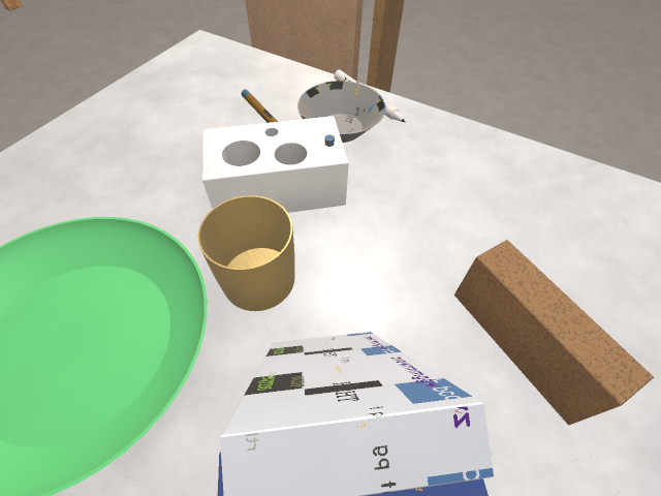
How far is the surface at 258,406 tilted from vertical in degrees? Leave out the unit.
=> 29
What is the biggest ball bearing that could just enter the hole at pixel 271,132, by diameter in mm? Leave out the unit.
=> 13
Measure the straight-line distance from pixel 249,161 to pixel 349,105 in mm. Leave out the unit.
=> 171
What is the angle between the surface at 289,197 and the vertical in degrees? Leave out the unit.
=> 0
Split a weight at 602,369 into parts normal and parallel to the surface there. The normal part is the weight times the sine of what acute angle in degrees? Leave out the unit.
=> 90
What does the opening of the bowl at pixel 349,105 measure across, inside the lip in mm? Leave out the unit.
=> 103
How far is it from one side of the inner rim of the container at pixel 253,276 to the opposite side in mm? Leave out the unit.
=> 70
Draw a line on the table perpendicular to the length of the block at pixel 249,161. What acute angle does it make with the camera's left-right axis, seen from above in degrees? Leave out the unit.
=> 78
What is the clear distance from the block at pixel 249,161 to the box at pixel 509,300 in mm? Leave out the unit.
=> 145
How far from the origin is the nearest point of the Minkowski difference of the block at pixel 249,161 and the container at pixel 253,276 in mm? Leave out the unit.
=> 39
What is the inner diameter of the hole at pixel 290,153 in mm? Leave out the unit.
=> 32
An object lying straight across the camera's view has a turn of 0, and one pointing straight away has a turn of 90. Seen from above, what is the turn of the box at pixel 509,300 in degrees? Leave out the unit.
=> 59
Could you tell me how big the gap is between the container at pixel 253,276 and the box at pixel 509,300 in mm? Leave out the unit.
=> 144
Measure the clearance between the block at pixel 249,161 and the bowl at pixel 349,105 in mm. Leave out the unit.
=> 4
